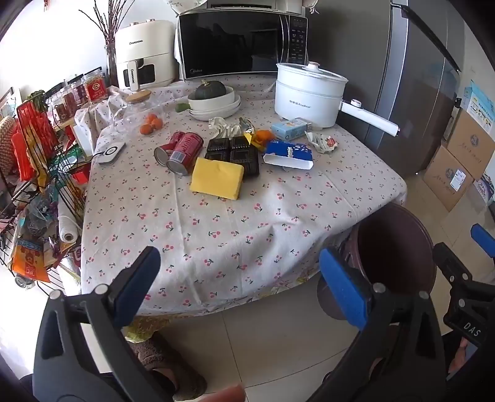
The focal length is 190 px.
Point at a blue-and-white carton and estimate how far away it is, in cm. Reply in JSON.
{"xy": [284, 154], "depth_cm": 34.8}
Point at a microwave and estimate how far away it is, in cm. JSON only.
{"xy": [222, 39], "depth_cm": 46.4}
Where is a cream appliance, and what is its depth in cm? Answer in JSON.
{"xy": [143, 45], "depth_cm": 44.8}
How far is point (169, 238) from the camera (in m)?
0.28
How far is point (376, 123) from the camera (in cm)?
43.4
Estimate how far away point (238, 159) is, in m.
0.36
